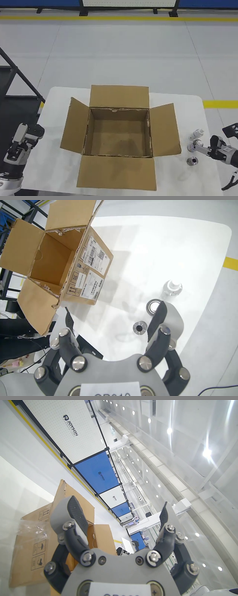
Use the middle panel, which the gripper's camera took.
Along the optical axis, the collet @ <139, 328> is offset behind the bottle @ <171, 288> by 9 cm.
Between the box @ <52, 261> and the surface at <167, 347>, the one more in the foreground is the surface at <167, 347>.
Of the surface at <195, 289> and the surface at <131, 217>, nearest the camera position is the surface at <195, 289>.
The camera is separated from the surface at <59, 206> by 33 cm.
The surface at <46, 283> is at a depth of 44 cm.
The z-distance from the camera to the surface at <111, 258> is 39 cm.
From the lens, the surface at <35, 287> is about 33 cm away.
